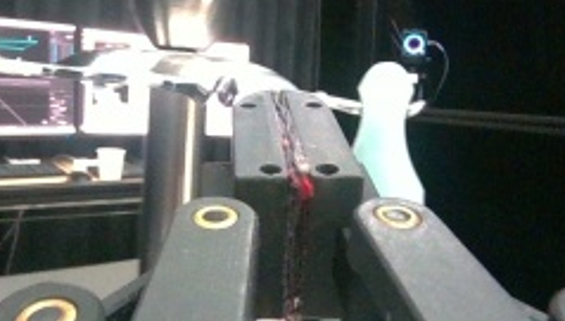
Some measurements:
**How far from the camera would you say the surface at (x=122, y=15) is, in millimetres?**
around 2005 millimetres

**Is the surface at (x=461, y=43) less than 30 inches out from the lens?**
no

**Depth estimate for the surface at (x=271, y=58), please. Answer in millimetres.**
around 2465 millimetres

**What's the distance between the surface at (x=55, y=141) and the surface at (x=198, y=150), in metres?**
around 1.596 metres

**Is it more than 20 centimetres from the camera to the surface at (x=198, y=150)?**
no

